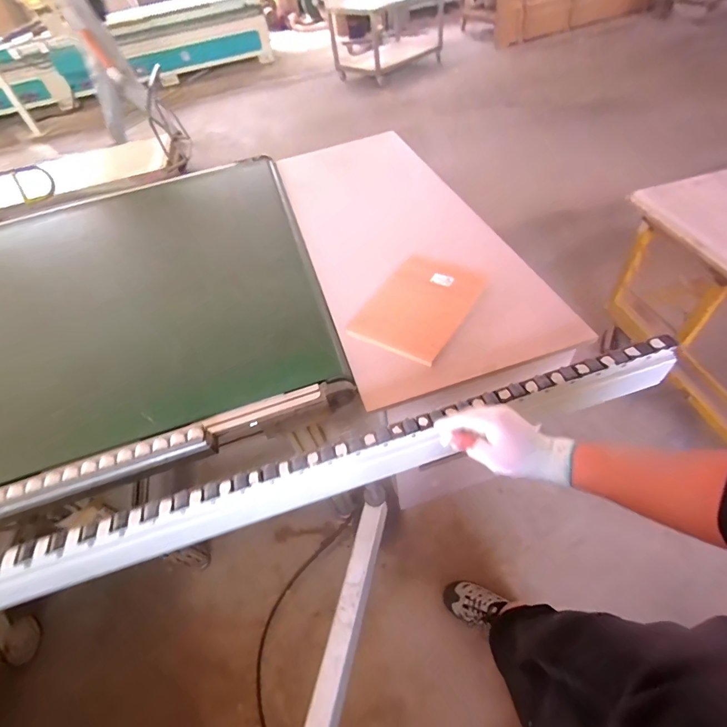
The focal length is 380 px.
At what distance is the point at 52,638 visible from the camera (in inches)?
50.58

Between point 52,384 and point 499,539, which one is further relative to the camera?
point 499,539

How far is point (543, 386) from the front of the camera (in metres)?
0.665

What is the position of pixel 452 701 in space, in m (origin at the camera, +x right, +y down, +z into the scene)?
(0.265, 1.004, 1.129)

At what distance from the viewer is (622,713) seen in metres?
0.311

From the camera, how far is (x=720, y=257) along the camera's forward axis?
3.676 feet

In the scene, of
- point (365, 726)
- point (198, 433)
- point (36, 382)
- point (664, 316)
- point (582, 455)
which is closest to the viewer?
point (582, 455)

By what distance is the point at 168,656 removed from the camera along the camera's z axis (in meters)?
1.255

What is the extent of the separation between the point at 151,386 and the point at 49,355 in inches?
25.40

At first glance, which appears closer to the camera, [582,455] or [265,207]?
[582,455]

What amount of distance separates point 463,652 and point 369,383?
0.953 meters

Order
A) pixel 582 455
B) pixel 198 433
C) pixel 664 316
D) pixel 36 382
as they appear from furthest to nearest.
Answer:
1. pixel 664 316
2. pixel 36 382
3. pixel 198 433
4. pixel 582 455

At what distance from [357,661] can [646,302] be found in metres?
1.649

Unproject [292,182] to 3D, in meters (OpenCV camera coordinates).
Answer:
(-0.304, -0.771, 1.616)

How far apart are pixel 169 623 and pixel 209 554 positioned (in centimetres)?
23.2

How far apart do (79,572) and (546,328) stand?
3.544 ft

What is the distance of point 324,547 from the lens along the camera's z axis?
4.789 ft

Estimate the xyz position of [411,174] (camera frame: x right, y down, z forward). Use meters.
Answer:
(0.180, -0.716, 1.438)

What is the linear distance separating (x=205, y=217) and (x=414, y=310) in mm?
989

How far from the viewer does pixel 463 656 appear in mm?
1192

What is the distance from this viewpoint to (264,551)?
1424 millimetres

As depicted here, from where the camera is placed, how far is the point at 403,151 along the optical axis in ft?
5.538

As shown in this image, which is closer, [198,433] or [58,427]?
[198,433]
